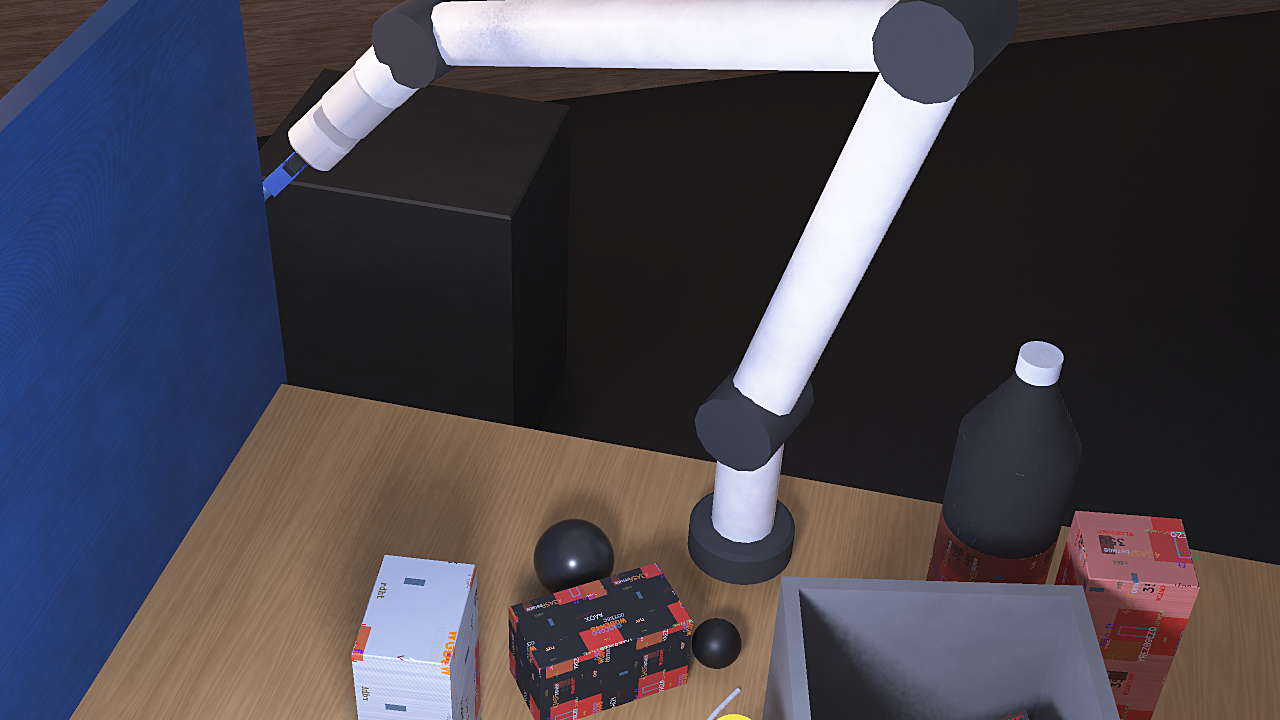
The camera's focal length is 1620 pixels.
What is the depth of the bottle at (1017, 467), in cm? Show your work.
Actual size ~ 8.5 cm
Edge pixels: (954, 454), (1074, 480)
Size in the image = sqrt((1074 - 954)**2 + (480 - 454)**2) = 123 px
Depth = focal length * actual size / size in the image = 1620 * 8.5 / 123 = 112.0 cm
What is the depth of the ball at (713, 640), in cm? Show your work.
Actual size ~ 3.8 cm
Edge pixels: (699, 626), (734, 661)
Size in the image = sqrt((734 - 699)**2 + (661 - 626)**2) = 49 px
Depth = focal length * actual size / size in the image = 1620 * 3.8 / 49 = 125.6 cm
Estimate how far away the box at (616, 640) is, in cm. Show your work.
Actual size ~ 14.6 cm
Edge pixels: (511, 672), (690, 618)
Size in the image = sqrt((690 - 511)**2 + (672 - 618)**2) = 187 px
Depth = focal length * actual size / size in the image = 1620 * 14.6 / 187 = 126.5 cm
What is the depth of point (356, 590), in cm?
134.0
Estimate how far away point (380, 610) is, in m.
1.10
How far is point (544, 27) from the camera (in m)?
1.24
